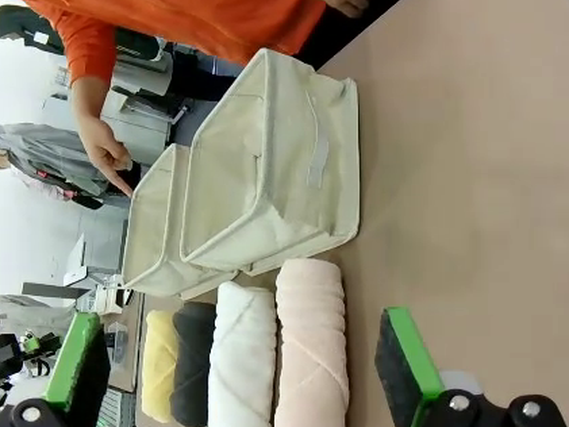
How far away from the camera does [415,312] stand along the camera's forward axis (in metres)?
0.460

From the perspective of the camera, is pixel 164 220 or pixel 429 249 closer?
pixel 429 249

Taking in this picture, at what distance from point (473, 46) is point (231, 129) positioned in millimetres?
411

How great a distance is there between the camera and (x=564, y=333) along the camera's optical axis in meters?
0.320

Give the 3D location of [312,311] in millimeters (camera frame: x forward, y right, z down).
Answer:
(517, 31, 104)

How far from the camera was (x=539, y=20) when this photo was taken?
0.381 meters

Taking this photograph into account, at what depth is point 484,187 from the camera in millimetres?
416

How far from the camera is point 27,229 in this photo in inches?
182.81

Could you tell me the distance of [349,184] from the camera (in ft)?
1.847

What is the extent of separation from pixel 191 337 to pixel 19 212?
464.6 cm

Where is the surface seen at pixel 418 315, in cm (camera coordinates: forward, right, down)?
(45.6, 12.9, 9.8)

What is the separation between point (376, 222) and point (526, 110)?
210mm

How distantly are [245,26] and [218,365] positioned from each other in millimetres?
500

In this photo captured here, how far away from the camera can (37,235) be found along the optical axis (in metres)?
4.703

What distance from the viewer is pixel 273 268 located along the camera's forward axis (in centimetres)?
69.8

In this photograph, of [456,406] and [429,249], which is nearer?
[456,406]

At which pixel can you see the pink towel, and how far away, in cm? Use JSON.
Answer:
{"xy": [311, 354], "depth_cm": 49.8}

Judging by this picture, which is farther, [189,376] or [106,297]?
[106,297]
